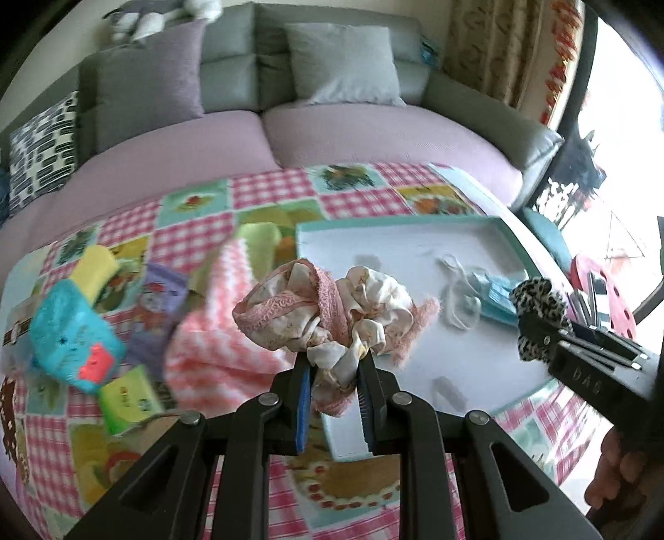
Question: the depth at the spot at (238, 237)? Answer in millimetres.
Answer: 264 mm

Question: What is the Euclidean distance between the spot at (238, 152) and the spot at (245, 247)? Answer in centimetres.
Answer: 32.5 cm

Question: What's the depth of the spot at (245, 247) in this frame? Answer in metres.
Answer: 0.254 m

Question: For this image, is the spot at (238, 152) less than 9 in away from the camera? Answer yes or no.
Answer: No

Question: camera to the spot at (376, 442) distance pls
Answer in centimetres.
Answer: 6.3 cm

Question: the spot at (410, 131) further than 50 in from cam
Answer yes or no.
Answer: No

